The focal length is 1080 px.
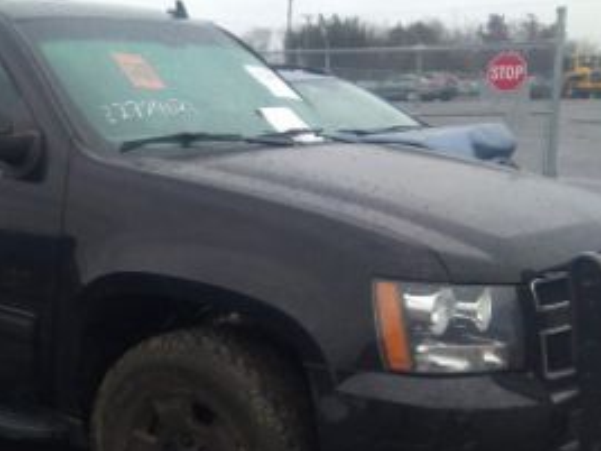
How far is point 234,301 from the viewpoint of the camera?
313cm

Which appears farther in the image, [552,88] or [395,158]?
[552,88]

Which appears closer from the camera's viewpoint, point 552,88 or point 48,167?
point 48,167

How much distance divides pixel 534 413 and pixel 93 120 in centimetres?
170

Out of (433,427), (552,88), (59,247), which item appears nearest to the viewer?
(433,427)

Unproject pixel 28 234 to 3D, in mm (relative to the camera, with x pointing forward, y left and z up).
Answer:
(3501, 901, -27)

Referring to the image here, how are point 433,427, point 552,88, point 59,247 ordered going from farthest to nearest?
point 552,88
point 59,247
point 433,427

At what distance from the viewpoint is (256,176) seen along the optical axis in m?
3.37

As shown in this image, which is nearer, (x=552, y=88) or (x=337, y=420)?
(x=337, y=420)

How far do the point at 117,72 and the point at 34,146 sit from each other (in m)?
0.58

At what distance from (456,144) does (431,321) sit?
6.64 metres

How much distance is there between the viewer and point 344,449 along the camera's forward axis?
3.00m

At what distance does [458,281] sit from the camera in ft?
9.82

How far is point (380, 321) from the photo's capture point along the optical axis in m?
2.96

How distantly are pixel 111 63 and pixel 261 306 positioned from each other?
1348 millimetres

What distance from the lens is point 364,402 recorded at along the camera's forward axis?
295 cm

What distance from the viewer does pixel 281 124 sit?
4.32 meters

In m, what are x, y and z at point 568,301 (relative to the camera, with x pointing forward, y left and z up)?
(3.17, -0.74, -0.22)

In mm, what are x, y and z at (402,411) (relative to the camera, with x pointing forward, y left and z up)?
(2918, -268, -496)

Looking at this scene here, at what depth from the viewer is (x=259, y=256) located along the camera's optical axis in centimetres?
310

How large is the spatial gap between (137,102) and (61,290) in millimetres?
797

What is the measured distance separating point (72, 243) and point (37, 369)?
48cm

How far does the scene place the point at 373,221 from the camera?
3081 millimetres
